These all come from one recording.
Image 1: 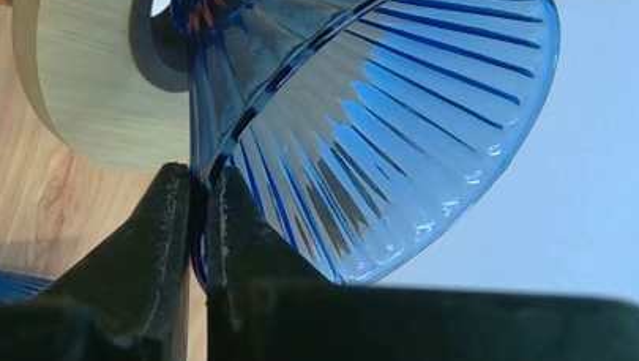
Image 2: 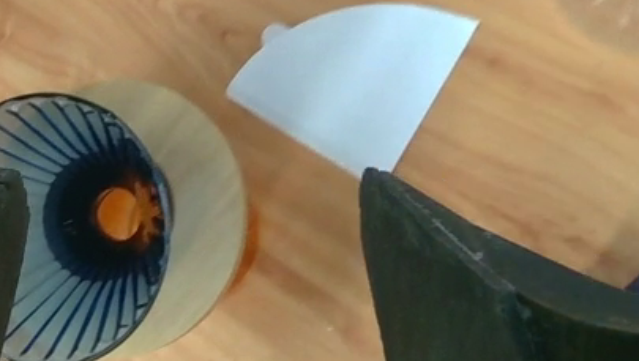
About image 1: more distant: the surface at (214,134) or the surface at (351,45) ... The surface at (351,45)
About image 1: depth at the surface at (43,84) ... 15.9 centimeters
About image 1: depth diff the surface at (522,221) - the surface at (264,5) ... 48.6 centimeters
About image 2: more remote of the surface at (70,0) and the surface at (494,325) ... The surface at (70,0)
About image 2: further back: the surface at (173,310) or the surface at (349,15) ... The surface at (349,15)
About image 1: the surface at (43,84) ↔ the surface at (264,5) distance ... 5.9 centimeters
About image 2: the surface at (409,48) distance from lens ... 42.6 centimeters
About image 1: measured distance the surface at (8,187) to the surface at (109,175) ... 7.8 centimeters
